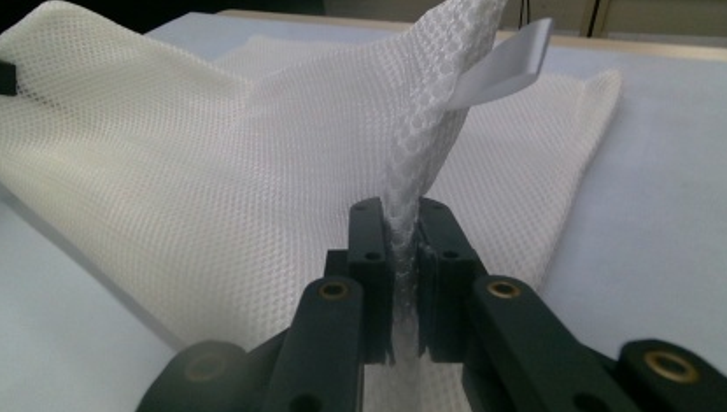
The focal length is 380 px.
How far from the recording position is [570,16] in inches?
57.64

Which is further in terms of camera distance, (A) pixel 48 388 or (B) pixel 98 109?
(B) pixel 98 109

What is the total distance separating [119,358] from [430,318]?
18.2cm

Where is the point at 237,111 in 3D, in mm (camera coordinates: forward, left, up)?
(302, 100, 75)

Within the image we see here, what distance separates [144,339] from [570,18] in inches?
69.20

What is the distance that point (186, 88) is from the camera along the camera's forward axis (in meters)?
0.302

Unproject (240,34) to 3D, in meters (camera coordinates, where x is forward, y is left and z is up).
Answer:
(0.505, 0.163, 0.229)

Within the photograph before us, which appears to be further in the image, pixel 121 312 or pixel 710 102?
pixel 710 102

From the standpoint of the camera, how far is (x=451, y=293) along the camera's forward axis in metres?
0.077

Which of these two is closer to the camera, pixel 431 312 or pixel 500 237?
pixel 431 312

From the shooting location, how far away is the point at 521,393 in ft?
0.169

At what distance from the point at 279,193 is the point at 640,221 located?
0.197 meters

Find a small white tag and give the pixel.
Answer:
(508, 62)

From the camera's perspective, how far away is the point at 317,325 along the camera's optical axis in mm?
61

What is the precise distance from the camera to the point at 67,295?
0.227 m

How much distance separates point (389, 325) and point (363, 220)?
0.088 ft

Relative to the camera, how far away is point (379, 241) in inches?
3.37

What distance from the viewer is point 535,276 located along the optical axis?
182 millimetres
